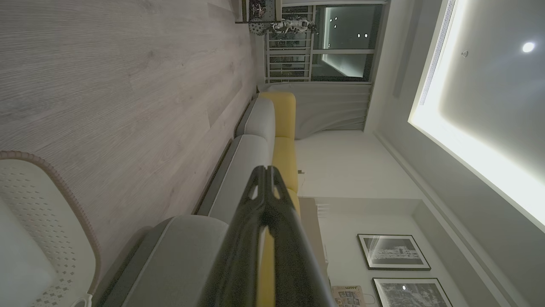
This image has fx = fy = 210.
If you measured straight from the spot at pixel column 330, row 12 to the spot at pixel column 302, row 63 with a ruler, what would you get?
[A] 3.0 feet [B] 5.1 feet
[A] 3.0 feet
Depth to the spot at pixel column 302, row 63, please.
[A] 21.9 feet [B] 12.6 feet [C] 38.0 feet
[B] 12.6 feet
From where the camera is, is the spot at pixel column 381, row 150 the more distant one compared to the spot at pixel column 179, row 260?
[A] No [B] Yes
[B] Yes
